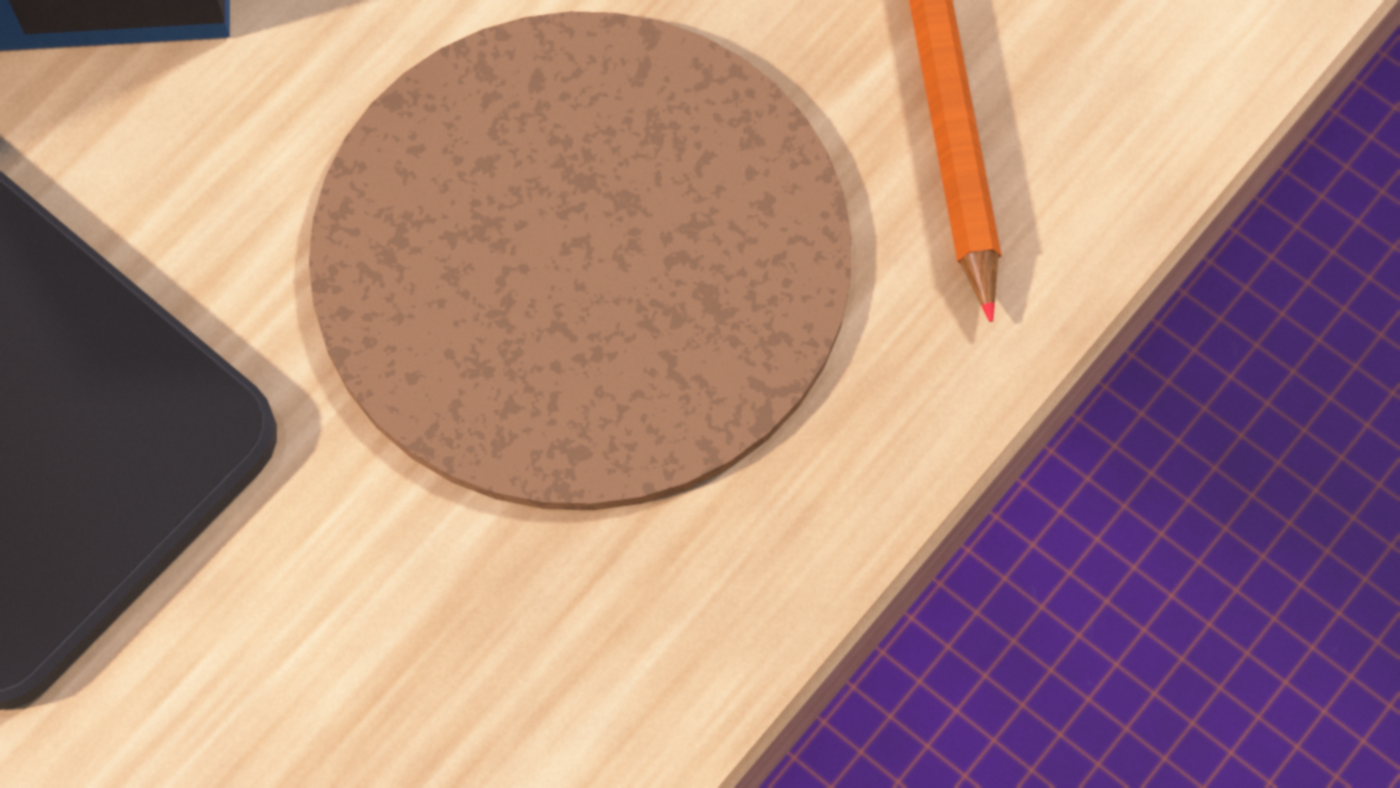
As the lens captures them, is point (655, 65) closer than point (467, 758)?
No

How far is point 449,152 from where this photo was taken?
50.8cm

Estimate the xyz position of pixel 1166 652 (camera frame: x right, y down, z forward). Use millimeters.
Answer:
(243, 135, 1352)

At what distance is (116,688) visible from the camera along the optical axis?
1.547ft

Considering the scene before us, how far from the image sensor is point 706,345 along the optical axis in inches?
19.40

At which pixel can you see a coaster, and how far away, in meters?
(580, 260), 0.499 meters

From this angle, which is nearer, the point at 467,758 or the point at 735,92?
the point at 467,758

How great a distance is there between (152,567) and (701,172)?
0.425 feet

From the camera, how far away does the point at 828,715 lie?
4.392ft

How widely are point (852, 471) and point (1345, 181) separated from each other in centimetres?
103.1

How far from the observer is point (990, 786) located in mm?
1325

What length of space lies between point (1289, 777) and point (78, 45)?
37.45 inches

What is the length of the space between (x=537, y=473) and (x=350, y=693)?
0.05 m

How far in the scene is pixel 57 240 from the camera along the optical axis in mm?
496

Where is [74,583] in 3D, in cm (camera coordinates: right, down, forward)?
(-11.3, 3.4, 47.0)

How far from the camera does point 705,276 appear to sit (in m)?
0.50

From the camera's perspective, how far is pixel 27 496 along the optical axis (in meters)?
0.48
